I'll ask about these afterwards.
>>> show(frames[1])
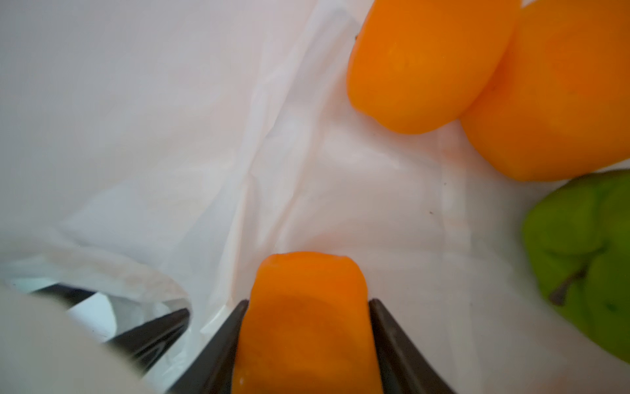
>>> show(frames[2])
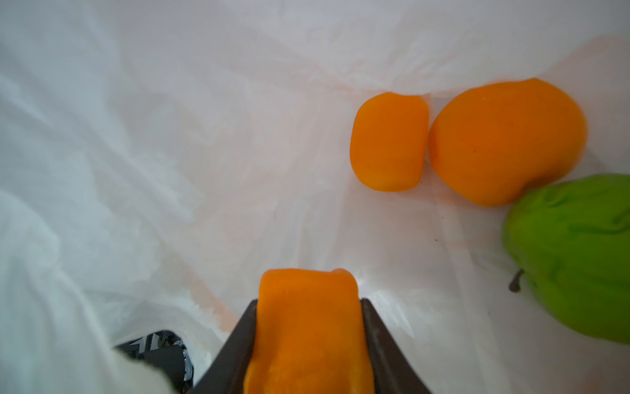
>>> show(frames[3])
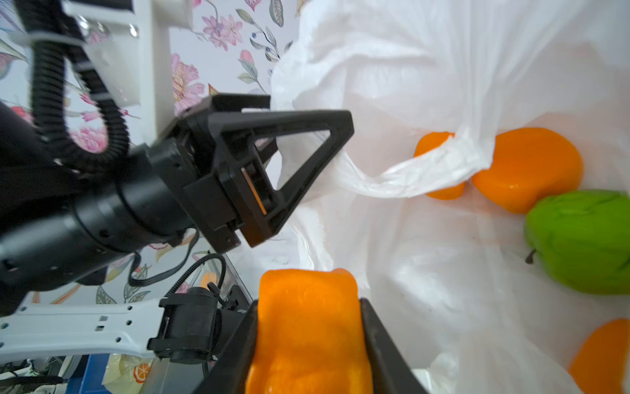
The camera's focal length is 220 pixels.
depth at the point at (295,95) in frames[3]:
0.148m
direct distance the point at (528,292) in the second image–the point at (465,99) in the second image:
0.121m
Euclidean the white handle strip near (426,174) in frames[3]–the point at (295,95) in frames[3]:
0.093m
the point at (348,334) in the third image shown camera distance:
0.076m
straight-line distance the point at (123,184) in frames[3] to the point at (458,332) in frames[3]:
0.291m
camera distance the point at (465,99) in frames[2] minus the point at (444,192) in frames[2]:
-0.031m
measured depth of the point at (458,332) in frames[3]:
0.208m
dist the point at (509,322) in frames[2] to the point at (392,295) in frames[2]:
0.072m
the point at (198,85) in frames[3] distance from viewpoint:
0.563m
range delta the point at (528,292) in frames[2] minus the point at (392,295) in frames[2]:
-0.047m
